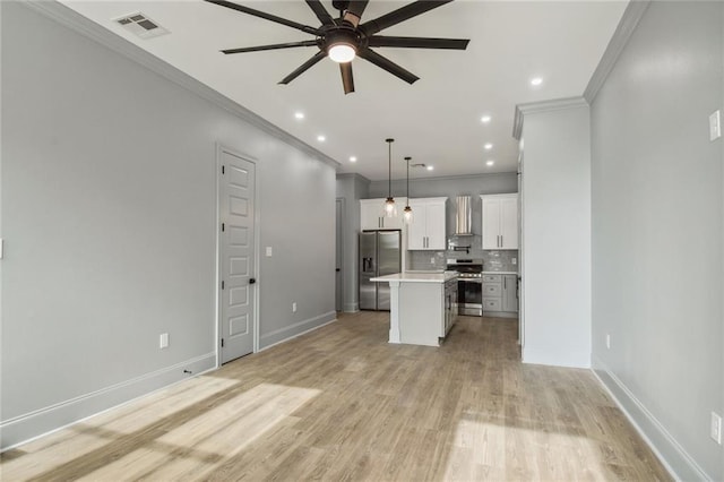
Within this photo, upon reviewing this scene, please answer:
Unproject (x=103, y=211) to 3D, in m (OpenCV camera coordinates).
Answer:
(-2.03, -0.24, 2.95)

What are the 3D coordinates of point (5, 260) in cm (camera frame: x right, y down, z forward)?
(-224, 12, 235)

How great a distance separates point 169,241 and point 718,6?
403cm

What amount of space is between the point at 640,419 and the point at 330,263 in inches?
199

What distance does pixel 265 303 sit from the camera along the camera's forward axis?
4930 millimetres

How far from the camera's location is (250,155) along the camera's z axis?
4703mm

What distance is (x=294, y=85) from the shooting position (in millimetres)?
3816

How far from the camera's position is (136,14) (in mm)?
2686

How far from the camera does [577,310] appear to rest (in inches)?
162

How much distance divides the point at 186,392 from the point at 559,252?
4.04m

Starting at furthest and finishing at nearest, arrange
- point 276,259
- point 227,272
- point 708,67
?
point 276,259
point 227,272
point 708,67

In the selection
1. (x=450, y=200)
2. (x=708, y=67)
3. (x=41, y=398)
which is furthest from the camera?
(x=450, y=200)

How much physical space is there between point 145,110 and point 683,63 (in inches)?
153

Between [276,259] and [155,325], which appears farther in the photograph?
[276,259]

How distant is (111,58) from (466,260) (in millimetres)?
6896

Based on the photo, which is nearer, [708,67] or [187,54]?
[708,67]

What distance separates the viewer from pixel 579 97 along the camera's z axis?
407 cm

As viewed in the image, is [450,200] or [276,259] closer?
[276,259]

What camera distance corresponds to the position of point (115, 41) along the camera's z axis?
9.86ft

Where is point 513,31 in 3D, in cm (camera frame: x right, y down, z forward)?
(116, -161, 287)

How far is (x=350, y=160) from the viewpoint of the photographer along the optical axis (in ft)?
22.7

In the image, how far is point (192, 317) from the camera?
12.5 feet

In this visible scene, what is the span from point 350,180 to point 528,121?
4.47m
